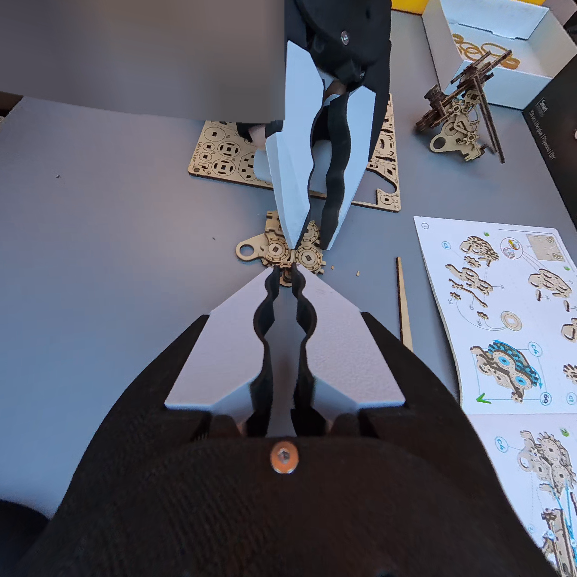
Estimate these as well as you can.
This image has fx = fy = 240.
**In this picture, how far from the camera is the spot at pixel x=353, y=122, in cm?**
15.0 centimeters

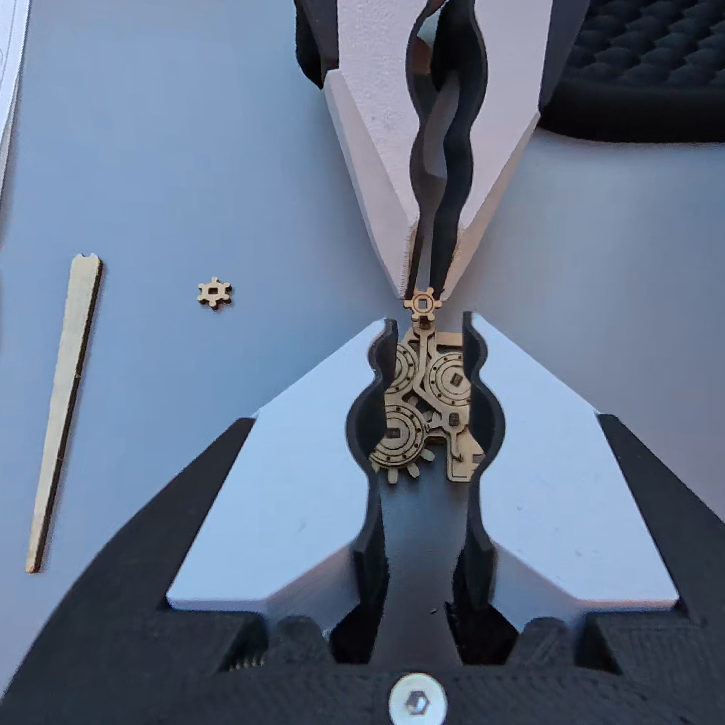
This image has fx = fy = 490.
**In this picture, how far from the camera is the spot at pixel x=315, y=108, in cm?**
21.8 centimeters

